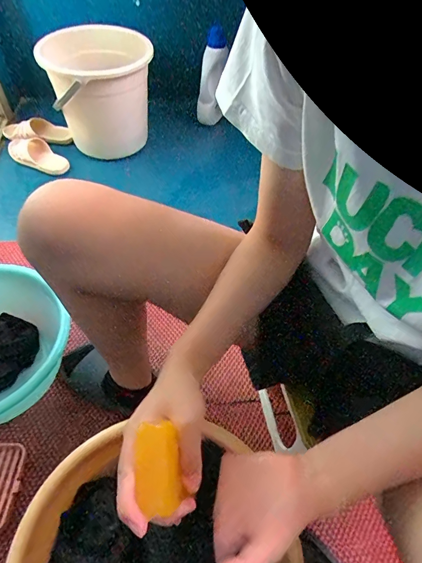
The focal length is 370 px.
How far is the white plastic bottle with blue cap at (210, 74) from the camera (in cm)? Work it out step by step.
Endpoints: (218, 25), (208, 125)
Actual size ≈ 34.3 cm
Size in pixels = √((218 − 208)² + (125 − 25)²) = 100 px
Distance from the camera = focal length × actual size ÷ size in pixels = 370 × 34.3 ÷ 100 = 126.9 cm
